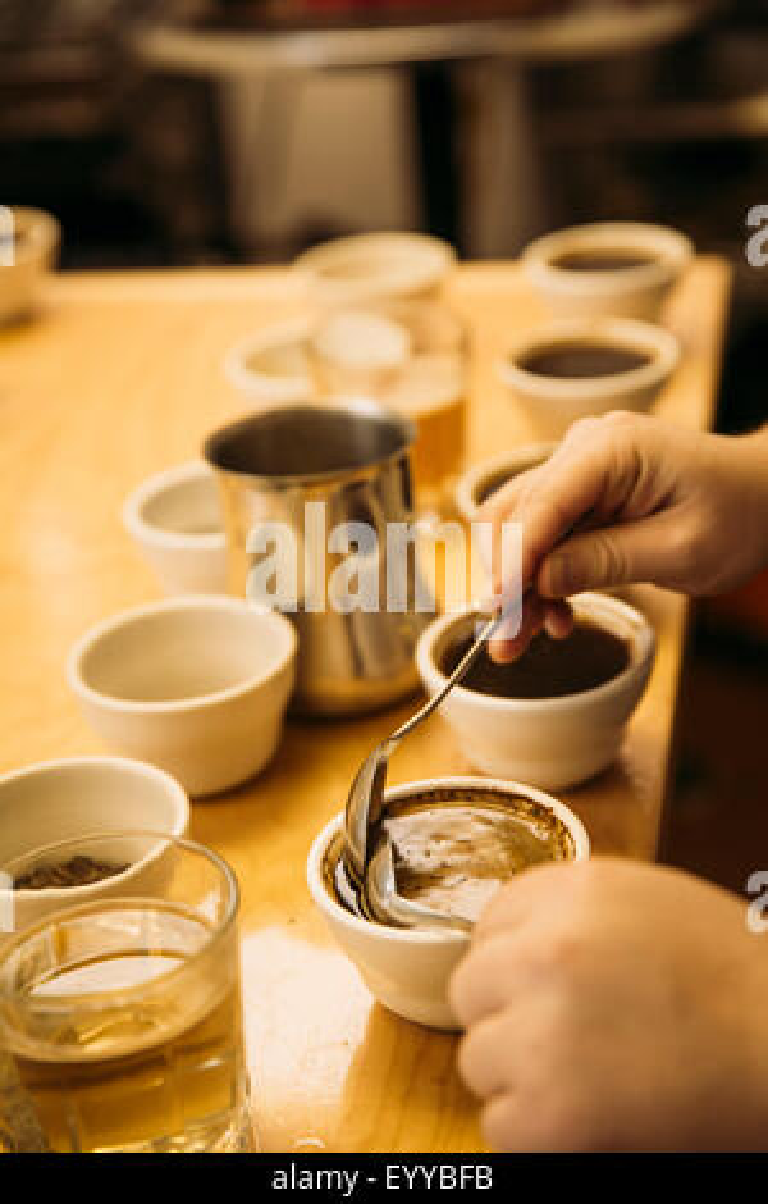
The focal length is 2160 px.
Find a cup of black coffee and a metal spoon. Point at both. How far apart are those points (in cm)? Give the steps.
Cup of black coffee: pixel (439, 874), depth ~ 75.0 cm
Metal spoon: pixel (377, 764), depth ~ 78.2 cm
Offset across the image ~ 4.2 cm
Depth offset = 78.2 - 75.0 = 3.2 cm
Distance = sqrt(offset across the image**2 + depth offset**2) = sqrt(4.2**2 + 3.2**2) = 5.3 cm
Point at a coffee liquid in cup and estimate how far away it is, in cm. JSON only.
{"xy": [456, 849], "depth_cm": 76.2}
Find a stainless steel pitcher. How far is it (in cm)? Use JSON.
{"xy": [300, 541], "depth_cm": 90.0}
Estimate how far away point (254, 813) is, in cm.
86.9
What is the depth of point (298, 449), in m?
0.976
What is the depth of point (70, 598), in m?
1.056
